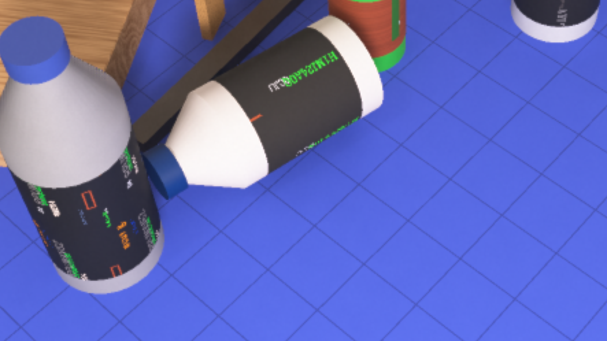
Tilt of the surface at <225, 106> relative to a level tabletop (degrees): 8
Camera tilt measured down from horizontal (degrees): 55
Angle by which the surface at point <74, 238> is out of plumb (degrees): 0
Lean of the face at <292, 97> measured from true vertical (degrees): 54
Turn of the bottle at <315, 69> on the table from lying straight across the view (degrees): 35
